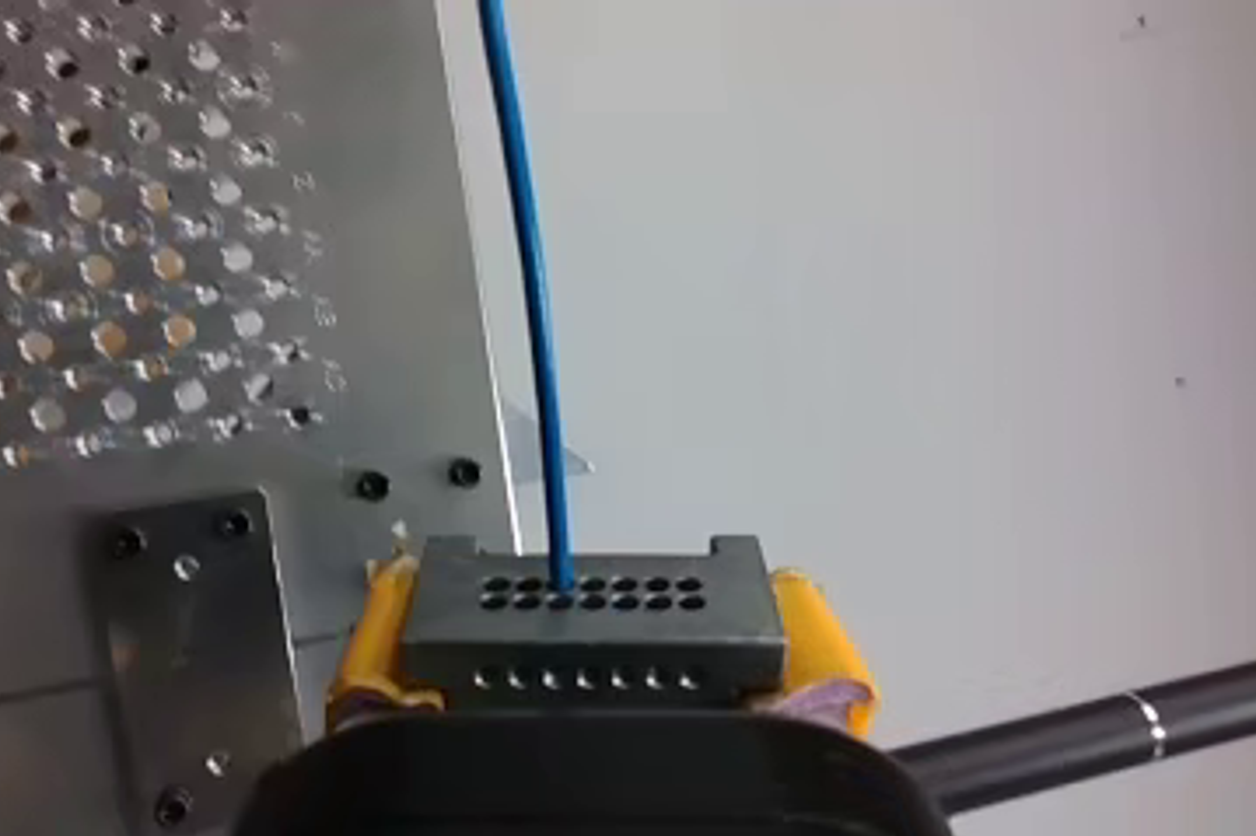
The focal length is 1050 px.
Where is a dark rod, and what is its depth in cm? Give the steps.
Position in the image: (1131, 718)
Endpoints: (1101, 701), (1118, 768)
Size in pixels = sqrt((1118 - 1101)^2 + (768 - 701)^2) = 69 px
Real size ≈ 2.7 cm
Depth = focal length * real size / size in pixels = 1050 * 2.7 / 69 = 41.1 cm
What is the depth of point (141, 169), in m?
0.315
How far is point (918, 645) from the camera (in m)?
0.420
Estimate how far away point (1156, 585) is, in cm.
44.5
